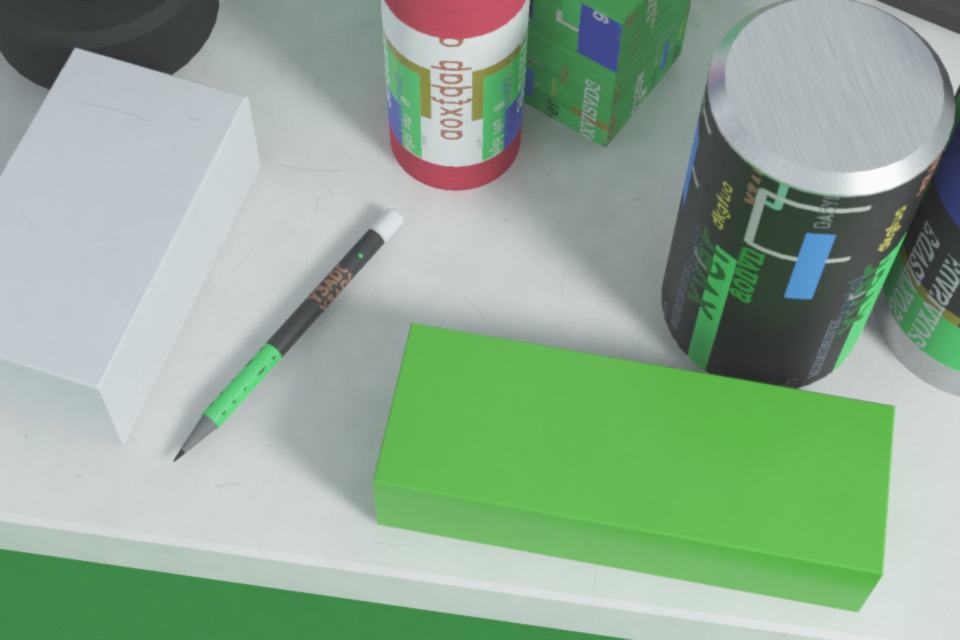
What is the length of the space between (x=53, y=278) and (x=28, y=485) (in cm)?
6.6

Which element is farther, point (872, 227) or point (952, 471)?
point (952, 471)

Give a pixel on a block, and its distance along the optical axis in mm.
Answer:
(637, 467), 474 mm

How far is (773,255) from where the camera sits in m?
0.45

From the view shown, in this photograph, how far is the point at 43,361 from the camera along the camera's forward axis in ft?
1.57

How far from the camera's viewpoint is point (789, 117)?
0.43 meters

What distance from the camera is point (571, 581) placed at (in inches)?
19.37

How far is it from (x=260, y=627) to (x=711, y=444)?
3.227 ft

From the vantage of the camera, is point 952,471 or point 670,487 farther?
point 952,471

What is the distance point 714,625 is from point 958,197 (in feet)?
0.48

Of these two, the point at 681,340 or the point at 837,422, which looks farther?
the point at 681,340

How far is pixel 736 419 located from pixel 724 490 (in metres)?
0.02

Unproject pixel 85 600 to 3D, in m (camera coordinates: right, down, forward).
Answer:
(-0.341, 0.243, 1.409)

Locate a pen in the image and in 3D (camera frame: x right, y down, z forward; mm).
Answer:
[293, 328], at (-60, 3, 525)

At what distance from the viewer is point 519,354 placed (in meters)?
0.49

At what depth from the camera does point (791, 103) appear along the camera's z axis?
0.43 metres

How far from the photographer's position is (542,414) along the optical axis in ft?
1.58

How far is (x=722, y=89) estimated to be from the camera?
1.416 ft

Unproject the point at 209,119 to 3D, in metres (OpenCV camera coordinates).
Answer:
(-0.087, -0.064, 0.523)
